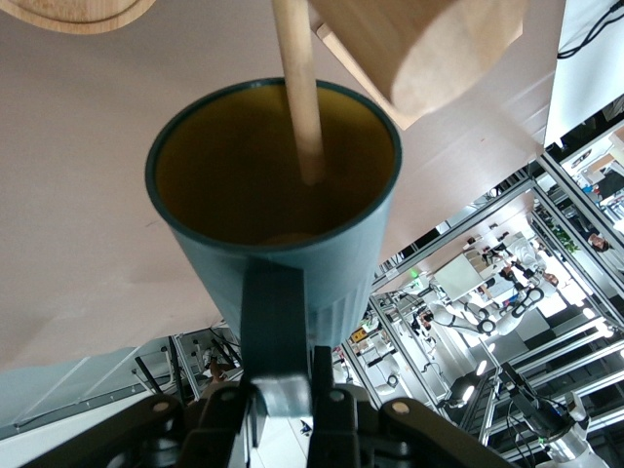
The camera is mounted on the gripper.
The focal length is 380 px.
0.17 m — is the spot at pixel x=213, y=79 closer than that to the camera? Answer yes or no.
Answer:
No
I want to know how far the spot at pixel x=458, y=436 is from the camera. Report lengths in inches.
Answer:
Approximately 3.8 in
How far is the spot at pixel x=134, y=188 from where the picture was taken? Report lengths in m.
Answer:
Approximately 0.488 m
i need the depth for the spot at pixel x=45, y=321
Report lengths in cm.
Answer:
Approximately 65.6 cm
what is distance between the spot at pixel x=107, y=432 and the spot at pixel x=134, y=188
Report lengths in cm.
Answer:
Approximately 44.4 cm
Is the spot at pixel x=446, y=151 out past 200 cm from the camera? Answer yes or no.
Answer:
No
